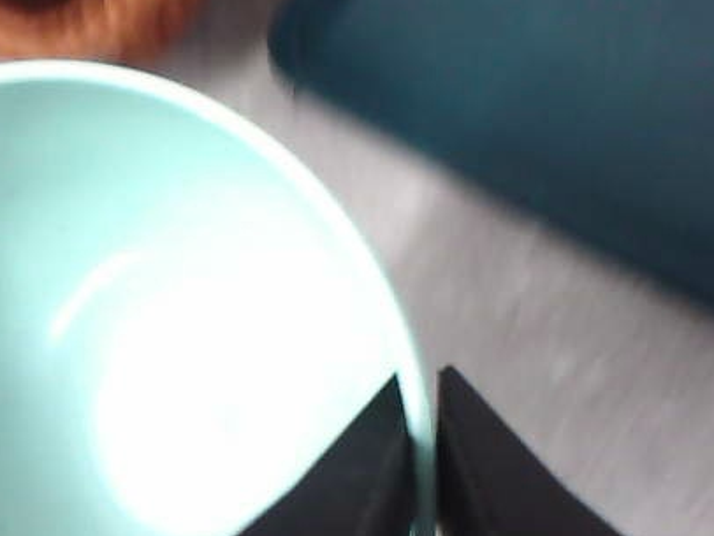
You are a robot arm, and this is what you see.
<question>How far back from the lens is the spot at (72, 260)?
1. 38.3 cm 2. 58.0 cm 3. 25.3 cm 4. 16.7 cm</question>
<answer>4.</answer>
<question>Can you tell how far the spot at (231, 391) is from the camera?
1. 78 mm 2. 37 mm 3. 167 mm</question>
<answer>3.</answer>
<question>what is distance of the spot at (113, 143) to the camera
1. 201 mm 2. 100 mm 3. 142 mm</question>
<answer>3.</answer>
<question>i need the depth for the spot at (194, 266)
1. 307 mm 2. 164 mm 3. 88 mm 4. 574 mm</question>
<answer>2.</answer>
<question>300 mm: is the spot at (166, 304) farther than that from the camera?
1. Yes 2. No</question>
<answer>2.</answer>
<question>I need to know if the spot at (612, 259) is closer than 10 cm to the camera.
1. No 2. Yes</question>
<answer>1.</answer>
